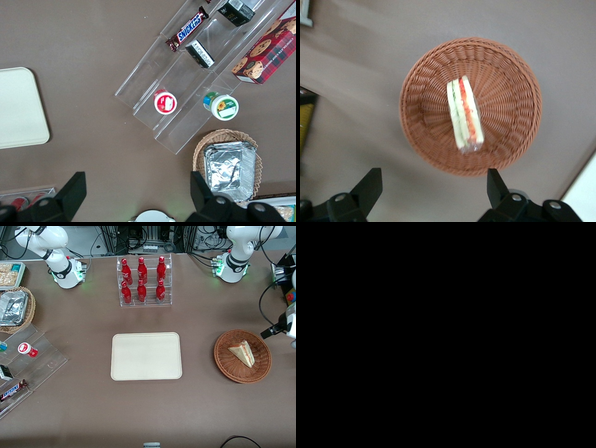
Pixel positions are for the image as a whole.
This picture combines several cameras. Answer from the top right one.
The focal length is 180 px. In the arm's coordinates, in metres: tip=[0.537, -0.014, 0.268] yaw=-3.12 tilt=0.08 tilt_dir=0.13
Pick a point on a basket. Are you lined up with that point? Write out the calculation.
Basket: at (508, 83)
Going straight down, the gripper lands at: (452, 115)
Error right in the image ≈ 0.124 m
Error up in the image ≈ 0.076 m
Image right, in the arm's axes = (cos(yaw), sin(yaw)) = (cos(-3.12), sin(-3.12)) = (-1.000, -0.022)
Image up, in the arm's axes = (-sin(yaw), cos(yaw)) = (0.022, -1.000)
Move = error right · image right + error up · image up = 0.124 · (-1.000, -0.022) + 0.076 · (0.022, -1.000) = (-0.122, -0.079) m
Target = tip + move = (0.537, -0.014) + (-0.122, -0.079) = (0.415, -0.093) m
Length of the move = √((-0.122)² + (-0.079)²) = 0.145 m
Lined up (within 0.02 m)? 0.145 ≥ 0.02, so no
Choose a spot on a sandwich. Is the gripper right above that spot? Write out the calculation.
Sandwich: at (464, 114)
Going straight down, the gripper lands at: (452, 115)
Error right in the image ≈ 0.027 m
Error up in the image ≈ 0.020 m
Image right, in the arm's axes = (cos(yaw), sin(yaw)) = (cos(-3.12), sin(-3.12)) = (-1.000, -0.022)
Image up, in the arm's axes = (-sin(yaw), cos(yaw)) = (0.022, -1.000)
Move = error right · image right + error up · image up = 0.027 · (-1.000, -0.022) + 0.020 · (0.022, -1.000) = (-0.027, -0.021) m
Target = tip + move = (0.537, -0.014) + (-0.027, -0.021) = (0.510, -0.035) m
Length of the move = √((-0.027)² + (-0.021)²) = 0.034 m
Lined up (within 0.02 m)? 0.034 ≥ 0.02, so no
